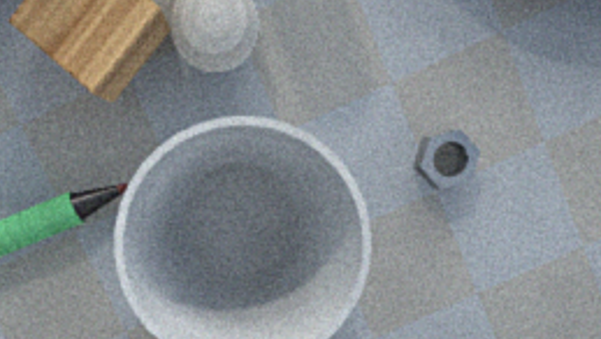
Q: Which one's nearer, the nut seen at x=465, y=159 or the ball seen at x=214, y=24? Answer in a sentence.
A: The ball sits closer.
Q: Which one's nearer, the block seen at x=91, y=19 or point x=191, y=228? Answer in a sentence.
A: The block seen at x=91, y=19 sits closer.
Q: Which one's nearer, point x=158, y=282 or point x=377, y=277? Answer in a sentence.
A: Point x=158, y=282 sits closer.
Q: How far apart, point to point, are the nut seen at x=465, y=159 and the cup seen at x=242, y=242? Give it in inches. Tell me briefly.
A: Close to 4.6 in.
